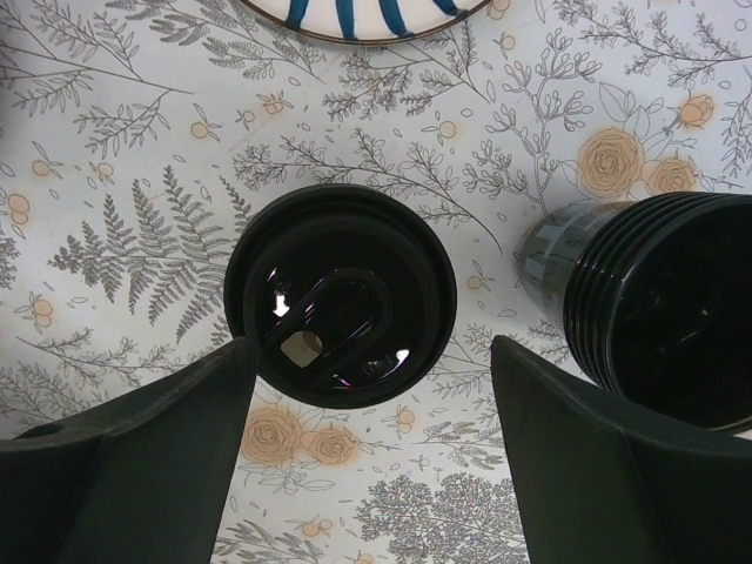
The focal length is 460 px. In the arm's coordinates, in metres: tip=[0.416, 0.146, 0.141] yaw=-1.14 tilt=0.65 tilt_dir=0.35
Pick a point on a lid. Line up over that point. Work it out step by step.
Lid: pixel (341, 290)
Spot straight below the gripper: (369, 327)
Error right in the image ≈ -0.010 m
Error up in the image ≈ 0.014 m
Image right, in the arm's axes = (cos(yaw), sin(yaw)) = (cos(-1.14), sin(-1.14)) = (0.418, -0.909)
Image up, in the arm's axes = (-sin(yaw), cos(yaw)) = (0.909, 0.418)
Move = error right × image right + error up × image up = -0.010 × (0.418, -0.909) + 0.014 × (0.909, 0.418) = (0.009, 0.015) m
Goal = tip + move = (0.416, 0.146) + (0.009, 0.015) = (0.425, 0.161) m
Distance to move = √(0.009² + 0.015²) = 0.017 m
Lined up before moving (within 0.02 m)? 0.017 < 0.02, so yes
